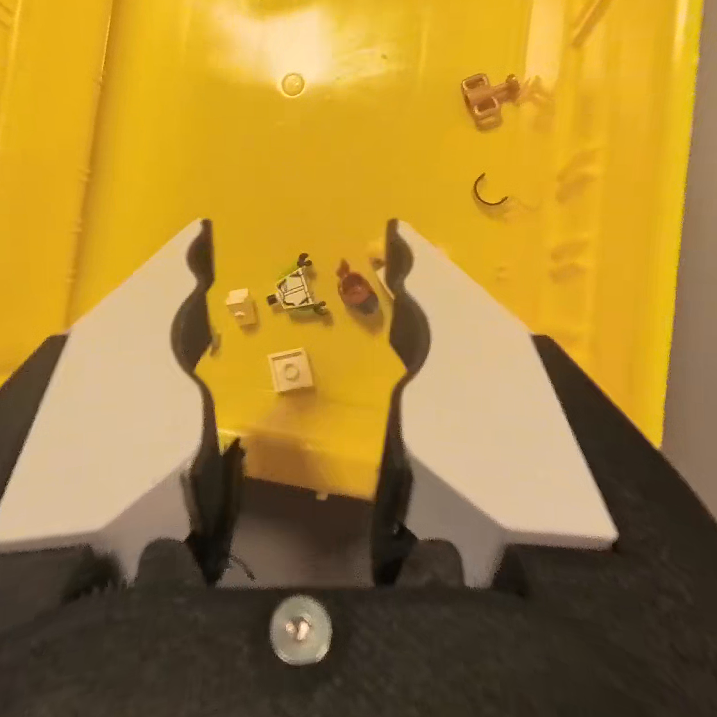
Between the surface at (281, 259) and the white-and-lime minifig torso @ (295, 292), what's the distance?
18 mm
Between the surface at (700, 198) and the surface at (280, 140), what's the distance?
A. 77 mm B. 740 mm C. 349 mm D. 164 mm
D. 164 mm
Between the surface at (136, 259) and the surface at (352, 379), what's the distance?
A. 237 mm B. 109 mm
B. 109 mm
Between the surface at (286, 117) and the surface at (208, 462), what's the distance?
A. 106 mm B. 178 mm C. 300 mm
B. 178 mm
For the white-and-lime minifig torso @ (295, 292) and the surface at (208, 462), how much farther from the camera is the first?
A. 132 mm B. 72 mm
A. 132 mm
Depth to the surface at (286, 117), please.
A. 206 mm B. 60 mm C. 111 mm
A. 206 mm
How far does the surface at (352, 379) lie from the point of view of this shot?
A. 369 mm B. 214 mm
B. 214 mm
